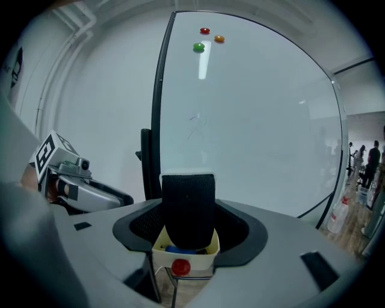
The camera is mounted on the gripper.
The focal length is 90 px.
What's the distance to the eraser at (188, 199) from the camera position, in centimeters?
It's roughly 8.7cm from the lens.

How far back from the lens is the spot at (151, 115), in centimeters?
Maybe 18.0cm.

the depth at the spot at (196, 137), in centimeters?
It's about 18.0cm away.

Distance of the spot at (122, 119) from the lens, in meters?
Looks like 0.188m.

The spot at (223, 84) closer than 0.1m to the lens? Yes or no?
No

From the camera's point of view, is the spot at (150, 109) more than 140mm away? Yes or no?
Yes

